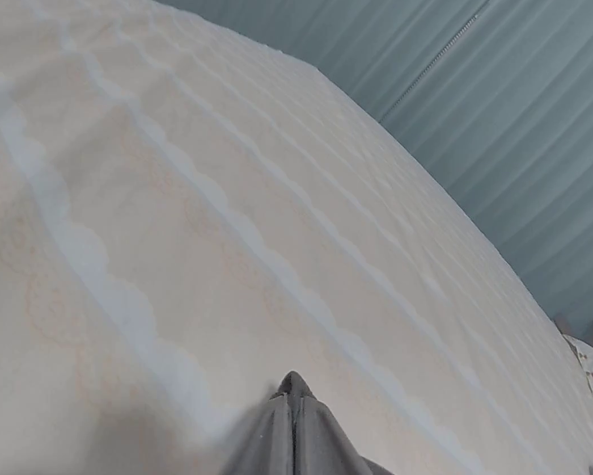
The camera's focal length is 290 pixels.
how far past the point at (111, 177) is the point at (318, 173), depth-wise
154 millimeters.

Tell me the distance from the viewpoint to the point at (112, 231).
104 millimeters.

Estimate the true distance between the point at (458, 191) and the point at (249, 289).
1320 millimeters.

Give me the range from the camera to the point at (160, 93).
196 millimeters.

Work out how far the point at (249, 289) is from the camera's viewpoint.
130 millimeters.

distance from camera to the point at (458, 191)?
1202 millimeters.

